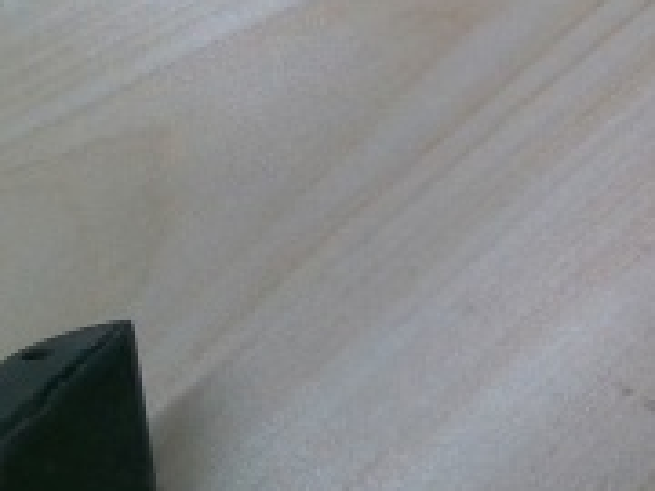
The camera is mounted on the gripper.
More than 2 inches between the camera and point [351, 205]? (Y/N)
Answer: Y
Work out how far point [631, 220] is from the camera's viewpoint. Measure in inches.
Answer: 4.3
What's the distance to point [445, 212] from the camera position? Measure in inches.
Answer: 4.5
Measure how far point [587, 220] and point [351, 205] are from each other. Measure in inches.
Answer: 1.4
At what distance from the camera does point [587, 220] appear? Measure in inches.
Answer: 4.4
